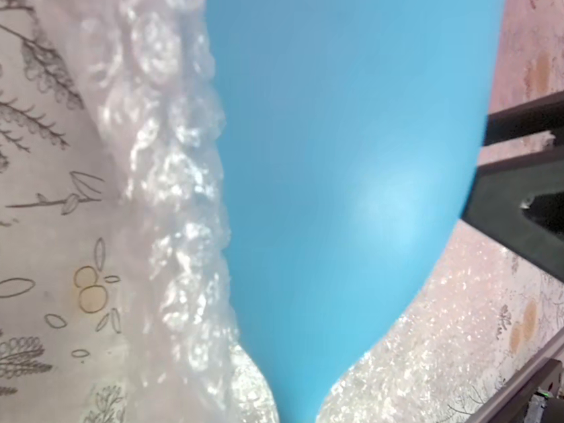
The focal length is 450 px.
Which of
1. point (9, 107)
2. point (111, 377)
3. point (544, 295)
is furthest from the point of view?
point (544, 295)

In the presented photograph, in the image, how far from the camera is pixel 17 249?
0.10 m

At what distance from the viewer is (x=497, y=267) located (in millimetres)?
371

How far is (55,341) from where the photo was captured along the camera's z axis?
0.371 feet

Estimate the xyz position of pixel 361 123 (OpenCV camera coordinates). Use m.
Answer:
(0.013, -0.014, 0.084)

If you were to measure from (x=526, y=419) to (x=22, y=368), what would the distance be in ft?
1.42

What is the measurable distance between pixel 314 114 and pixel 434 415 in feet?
0.91

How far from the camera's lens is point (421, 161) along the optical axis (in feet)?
0.30

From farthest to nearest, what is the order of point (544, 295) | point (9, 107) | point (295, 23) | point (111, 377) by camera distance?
point (544, 295)
point (111, 377)
point (9, 107)
point (295, 23)

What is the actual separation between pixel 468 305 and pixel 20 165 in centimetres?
30.8

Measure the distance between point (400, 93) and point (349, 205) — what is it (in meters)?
0.02

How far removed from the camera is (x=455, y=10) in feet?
0.27

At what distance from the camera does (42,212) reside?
0.11m

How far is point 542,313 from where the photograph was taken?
0.47 m

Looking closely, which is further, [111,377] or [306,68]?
[111,377]

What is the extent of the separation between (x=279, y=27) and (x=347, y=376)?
0.586 ft

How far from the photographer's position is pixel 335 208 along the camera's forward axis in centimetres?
9.2

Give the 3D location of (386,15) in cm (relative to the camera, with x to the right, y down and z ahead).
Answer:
(1.6, -3.0, 8.0)

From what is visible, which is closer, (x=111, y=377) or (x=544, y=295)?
(x=111, y=377)

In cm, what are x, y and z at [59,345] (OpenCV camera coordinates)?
(-6.1, 3.4, 11.4)

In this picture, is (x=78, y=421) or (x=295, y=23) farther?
(x=78, y=421)

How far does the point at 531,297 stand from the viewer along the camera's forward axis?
0.44 metres
